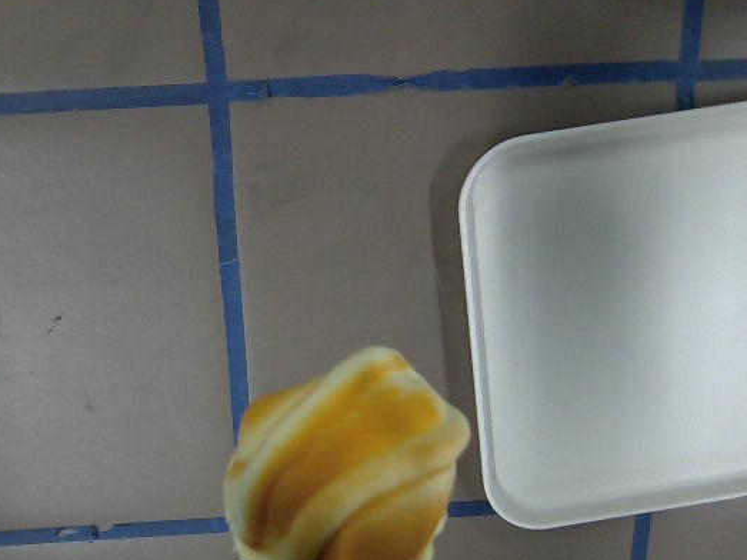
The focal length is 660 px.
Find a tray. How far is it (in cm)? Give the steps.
Position in the image: (610, 233)
Endpoints: (605, 124), (639, 512)
Span in the image = √((639 - 605)² + (512 - 124)²) = 389 px
True span ≈ 22.4 cm
Distance = focal length × true span / span in the image = 660 × 22.4 / 389 = 38.0 cm
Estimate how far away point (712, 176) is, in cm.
34.6
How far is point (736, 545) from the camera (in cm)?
40.9
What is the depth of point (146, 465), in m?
0.379
